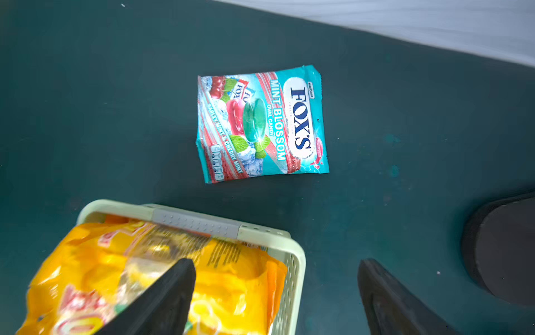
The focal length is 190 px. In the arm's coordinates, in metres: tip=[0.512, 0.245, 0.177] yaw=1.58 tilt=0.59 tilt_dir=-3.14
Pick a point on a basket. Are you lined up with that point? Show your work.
Basket: at (285, 249)
Where the gripper would land: (273, 234)
Error right in the image ≈ 0.011 m
Error up in the image ≈ -0.012 m
Image right, in the arm's axes = (cos(yaw), sin(yaw)) = (cos(1.58), sin(1.58)) = (-0.009, 1.000)
Image up, in the arm's axes = (-sin(yaw), cos(yaw)) = (-1.000, -0.009)
Move = error right × image right + error up × image up = 0.011 × (-0.009, 1.000) + (-0.012) × (-1.000, -0.009) = (0.012, 0.011) m
Goal = tip + move = (0.512, 0.245) + (0.012, 0.011) = (0.524, 0.256) m
Length of the move = √(0.012² + 0.011²) = 0.016 m
Lined up (within 0.02 m)? 0.016 < 0.02, so yes
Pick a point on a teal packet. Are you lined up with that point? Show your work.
Teal packet: at (260, 133)
Where the gripper would land: (273, 234)
Error right in the image ≈ -0.017 m
Error up in the image ≈ 0.106 m
Image right, in the arm's axes = (cos(yaw), sin(yaw)) = (cos(1.58), sin(1.58)) = (-0.009, 1.000)
Image up, in the arm's axes = (-sin(yaw), cos(yaw)) = (-1.000, -0.009)
Move = error right × image right + error up × image up = -0.017 × (-0.009, 1.000) + 0.106 × (-1.000, -0.009) = (-0.106, -0.018) m
Goal = tip + move = (0.512, 0.245) + (-0.106, -0.018) = (0.406, 0.227) m
Length of the move = √((-0.106)² + (-0.018)²) = 0.108 m
Lined up (within 0.02 m)? 0.108 ≥ 0.02, so no
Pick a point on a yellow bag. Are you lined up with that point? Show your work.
Yellow bag: at (108, 260)
Where the gripper would land: (273, 234)
Error right in the image ≈ -0.126 m
Error up in the image ≈ -0.012 m
Image right, in the arm's axes = (cos(yaw), sin(yaw)) = (cos(1.58), sin(1.58)) = (-0.009, 1.000)
Image up, in the arm's axes = (-sin(yaw), cos(yaw)) = (-1.000, -0.009)
Move = error right × image right + error up × image up = -0.126 × (-0.009, 1.000) + (-0.012) × (-1.000, -0.009) = (0.013, -0.126) m
Goal = tip + move = (0.512, 0.245) + (0.013, -0.126) = (0.525, 0.119) m
Length of the move = √(0.013² + (-0.126)²) = 0.127 m
Lined up (within 0.02 m)? 0.127 ≥ 0.02, so no
